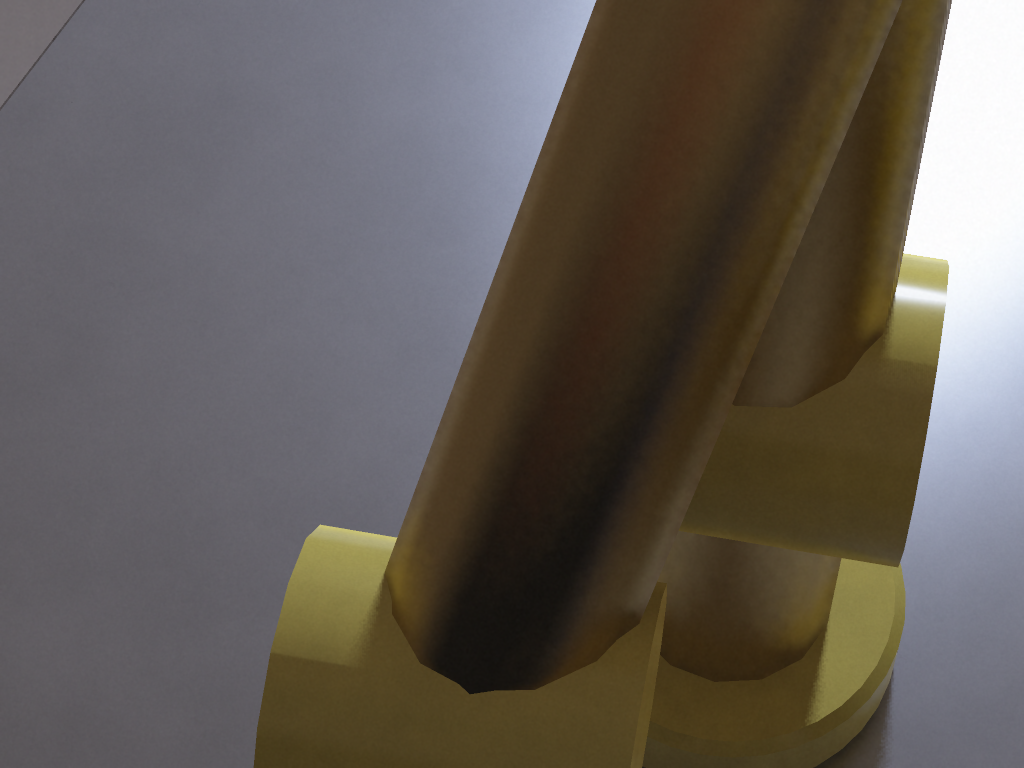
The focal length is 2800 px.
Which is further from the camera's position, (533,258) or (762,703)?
(762,703)

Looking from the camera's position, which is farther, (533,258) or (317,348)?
(317,348)

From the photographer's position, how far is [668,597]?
90.2cm

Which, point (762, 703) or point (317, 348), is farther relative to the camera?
point (317, 348)

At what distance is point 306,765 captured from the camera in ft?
2.458

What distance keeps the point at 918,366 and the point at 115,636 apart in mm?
337

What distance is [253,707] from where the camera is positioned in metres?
0.973

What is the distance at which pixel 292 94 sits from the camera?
1.103m

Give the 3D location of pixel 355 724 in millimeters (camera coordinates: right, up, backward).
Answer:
(-42, -91, -745)

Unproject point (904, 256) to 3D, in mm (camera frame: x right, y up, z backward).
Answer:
(116, 38, -824)

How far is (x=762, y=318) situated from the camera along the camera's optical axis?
71.2 centimetres

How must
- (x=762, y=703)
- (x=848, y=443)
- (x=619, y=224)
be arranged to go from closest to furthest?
1. (x=619, y=224)
2. (x=848, y=443)
3. (x=762, y=703)

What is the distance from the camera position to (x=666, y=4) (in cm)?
66.5

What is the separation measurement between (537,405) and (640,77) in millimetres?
91

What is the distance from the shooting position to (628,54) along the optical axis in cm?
67.5

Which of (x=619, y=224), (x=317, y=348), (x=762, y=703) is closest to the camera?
(x=619, y=224)

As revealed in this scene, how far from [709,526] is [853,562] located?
0.151 metres

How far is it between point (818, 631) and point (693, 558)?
0.302 ft

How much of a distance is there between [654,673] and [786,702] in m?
0.142

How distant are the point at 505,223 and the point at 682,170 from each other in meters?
0.399

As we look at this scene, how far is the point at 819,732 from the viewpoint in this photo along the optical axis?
932 mm

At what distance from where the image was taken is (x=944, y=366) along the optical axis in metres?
1.039

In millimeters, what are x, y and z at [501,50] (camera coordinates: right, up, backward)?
(-4, 133, -1113)
